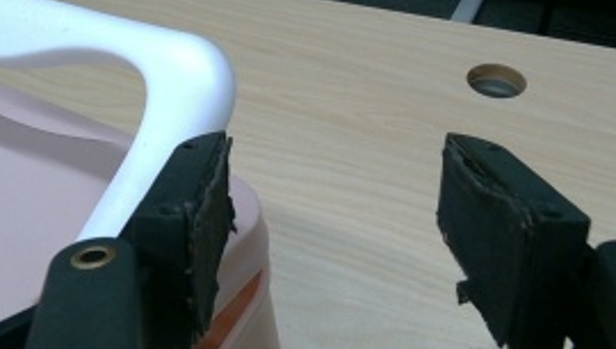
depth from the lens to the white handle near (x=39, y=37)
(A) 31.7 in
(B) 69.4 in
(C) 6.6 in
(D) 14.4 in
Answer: C
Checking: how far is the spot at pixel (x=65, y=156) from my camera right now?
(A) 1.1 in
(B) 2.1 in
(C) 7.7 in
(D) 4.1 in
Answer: C
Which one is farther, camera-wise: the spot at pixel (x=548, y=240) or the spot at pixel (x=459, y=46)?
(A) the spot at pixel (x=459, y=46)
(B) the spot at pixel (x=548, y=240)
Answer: A
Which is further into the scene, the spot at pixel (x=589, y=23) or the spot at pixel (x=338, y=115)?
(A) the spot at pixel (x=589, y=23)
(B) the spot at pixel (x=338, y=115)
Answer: A
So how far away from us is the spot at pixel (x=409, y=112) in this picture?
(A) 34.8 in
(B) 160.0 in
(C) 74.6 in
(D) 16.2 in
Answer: D
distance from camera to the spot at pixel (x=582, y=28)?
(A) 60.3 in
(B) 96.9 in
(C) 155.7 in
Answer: A
